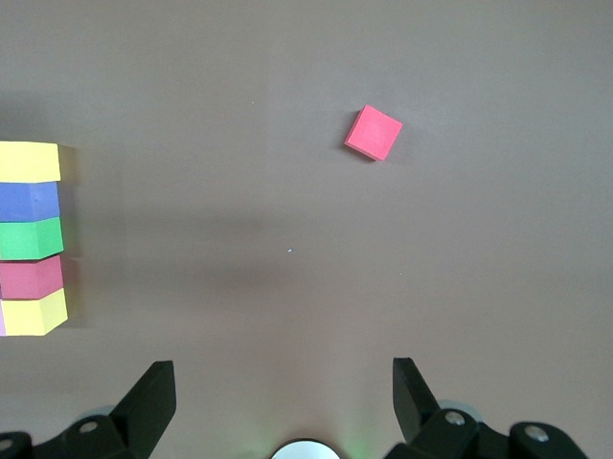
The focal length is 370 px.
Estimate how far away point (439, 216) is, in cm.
61.9
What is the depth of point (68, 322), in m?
0.66
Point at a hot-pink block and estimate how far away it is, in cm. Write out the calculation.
Location: (374, 134)
Edges: (363, 153), (383, 114)
Span in the image = √((383 − 363)² + (153 − 114)²) = 44 px
Real span ≈ 6.2 cm
Depth = focal length × real span ÷ span in the image = 370 × 6.2 ÷ 44 = 52.1 cm
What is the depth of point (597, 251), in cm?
63.0
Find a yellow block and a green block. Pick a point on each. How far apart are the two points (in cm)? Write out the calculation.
Yellow block: pixel (26, 162), depth ≈ 54.5 cm
Green block: pixel (29, 239), depth ≈ 56.5 cm
Offset in the image plane ≈ 11.6 cm
Depth offset = 56.5 − 54.5 = 2.0 cm
Distance = √(offset in the image plane² + depth offset²) = √(11.6² + 2.0²) = 11.8 cm
